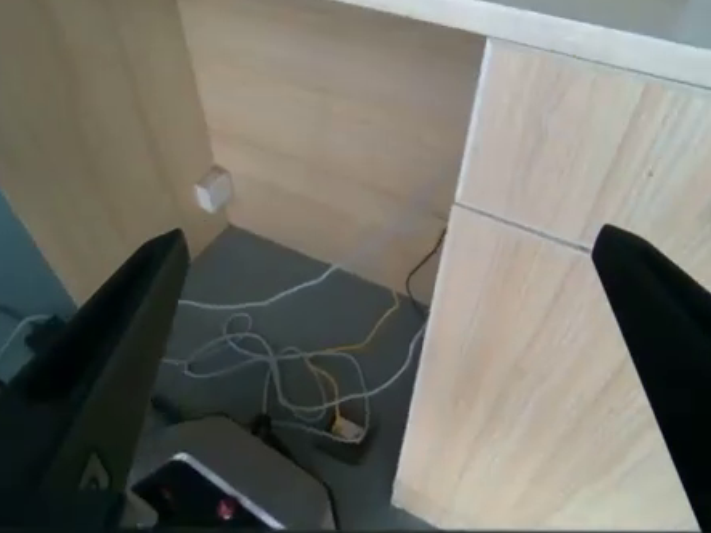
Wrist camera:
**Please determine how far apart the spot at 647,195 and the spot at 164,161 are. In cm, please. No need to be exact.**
106

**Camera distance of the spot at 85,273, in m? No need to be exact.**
1.10

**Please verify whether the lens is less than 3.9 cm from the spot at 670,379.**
no

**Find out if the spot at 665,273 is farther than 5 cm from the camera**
yes

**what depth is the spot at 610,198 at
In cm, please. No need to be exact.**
35

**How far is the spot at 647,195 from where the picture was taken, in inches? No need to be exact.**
13

